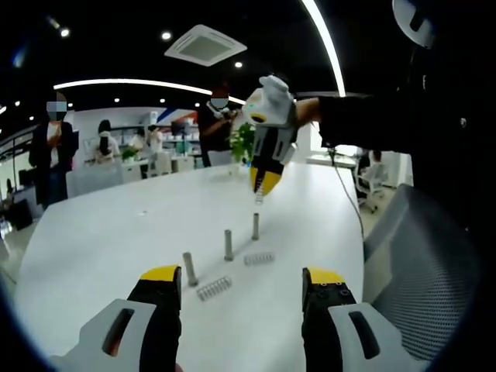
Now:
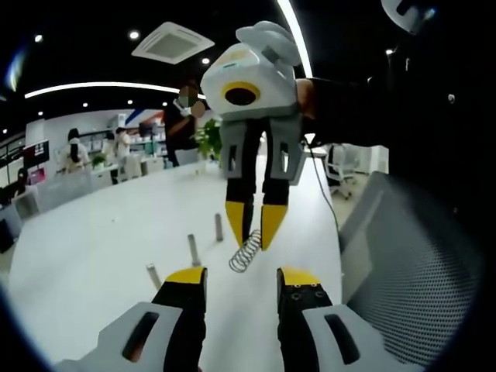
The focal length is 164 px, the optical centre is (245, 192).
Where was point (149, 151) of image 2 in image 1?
[180, 150]
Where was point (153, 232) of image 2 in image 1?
[186, 226]
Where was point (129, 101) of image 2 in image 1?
[162, 100]
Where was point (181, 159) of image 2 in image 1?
[214, 160]
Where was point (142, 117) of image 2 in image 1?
[175, 116]
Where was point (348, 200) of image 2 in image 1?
[374, 213]
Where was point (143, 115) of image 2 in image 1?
[176, 114]
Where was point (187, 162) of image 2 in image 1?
[220, 163]
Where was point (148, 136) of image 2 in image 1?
[180, 135]
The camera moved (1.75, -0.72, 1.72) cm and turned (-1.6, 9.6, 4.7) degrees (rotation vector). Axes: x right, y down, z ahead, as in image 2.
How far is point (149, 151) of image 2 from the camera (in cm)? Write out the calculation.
Same point in image 1: (180, 150)
Lens distortion: too large to triangulate
Estimated depth ≈ 360.0 cm
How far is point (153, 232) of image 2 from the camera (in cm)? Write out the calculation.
Same point in image 1: (186, 226)
Lens distortion: too large to triangulate
Estimated depth ≈ 34.6 cm
